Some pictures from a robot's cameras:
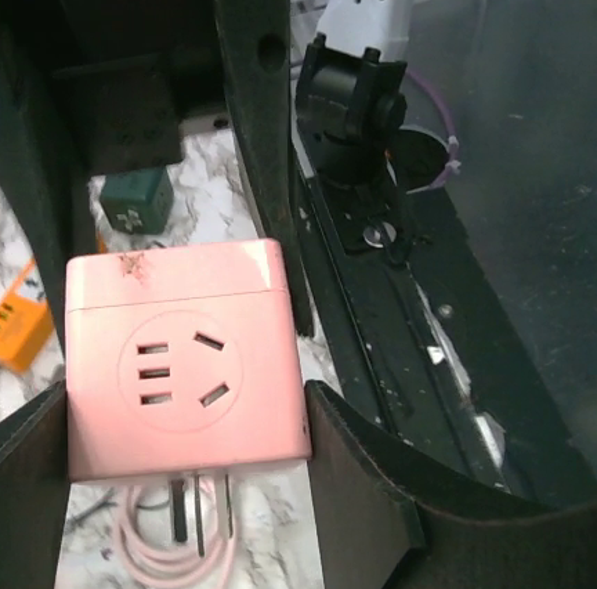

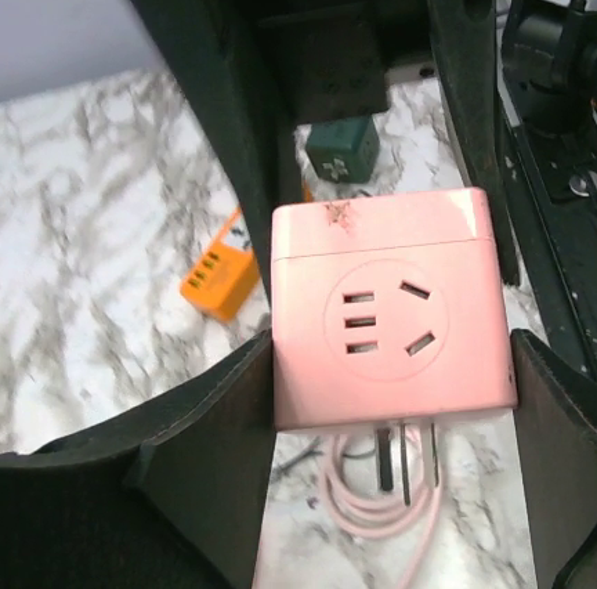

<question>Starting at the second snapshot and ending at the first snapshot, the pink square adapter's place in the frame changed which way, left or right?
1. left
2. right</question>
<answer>1.</answer>
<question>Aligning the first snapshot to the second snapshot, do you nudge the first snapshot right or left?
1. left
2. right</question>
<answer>2.</answer>
